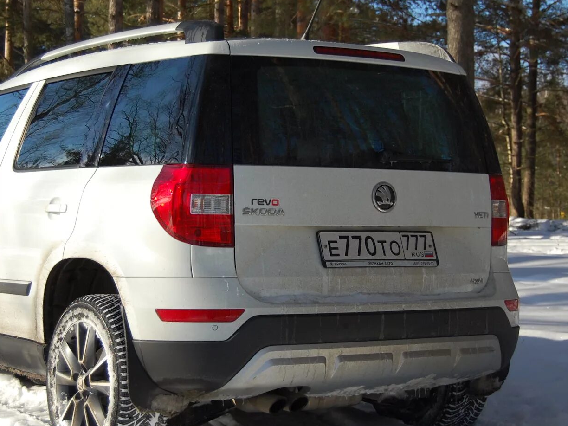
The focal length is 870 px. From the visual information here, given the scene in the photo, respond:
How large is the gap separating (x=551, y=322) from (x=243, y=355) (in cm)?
462

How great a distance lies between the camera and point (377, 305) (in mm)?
3618

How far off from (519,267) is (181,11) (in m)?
19.0

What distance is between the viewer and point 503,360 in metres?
3.97

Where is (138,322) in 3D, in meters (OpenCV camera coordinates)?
(-0.58, 0.44, 3.44)

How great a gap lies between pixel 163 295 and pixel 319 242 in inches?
26.5

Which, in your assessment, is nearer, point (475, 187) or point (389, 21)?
point (475, 187)

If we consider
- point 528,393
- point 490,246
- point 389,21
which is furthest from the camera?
point 389,21

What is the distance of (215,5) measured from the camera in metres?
25.1

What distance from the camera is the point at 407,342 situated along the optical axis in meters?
3.66

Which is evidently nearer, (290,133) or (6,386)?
(290,133)

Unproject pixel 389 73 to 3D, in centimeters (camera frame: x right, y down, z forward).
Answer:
(48, -63, 396)

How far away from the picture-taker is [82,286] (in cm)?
412

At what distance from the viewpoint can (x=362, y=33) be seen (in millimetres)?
21629

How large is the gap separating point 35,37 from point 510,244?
15764mm

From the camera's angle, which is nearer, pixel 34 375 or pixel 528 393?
pixel 34 375

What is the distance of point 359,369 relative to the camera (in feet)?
11.7

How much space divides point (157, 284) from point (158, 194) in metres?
0.36

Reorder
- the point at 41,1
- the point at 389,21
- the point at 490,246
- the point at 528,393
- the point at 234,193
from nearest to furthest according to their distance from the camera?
the point at 234,193
the point at 490,246
the point at 528,393
the point at 389,21
the point at 41,1

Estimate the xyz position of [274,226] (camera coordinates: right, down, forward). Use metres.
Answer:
(-0.04, 0.05, 3.46)

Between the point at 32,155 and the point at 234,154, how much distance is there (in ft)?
4.74

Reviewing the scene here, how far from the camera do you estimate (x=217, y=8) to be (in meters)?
23.1

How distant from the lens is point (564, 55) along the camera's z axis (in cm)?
2675
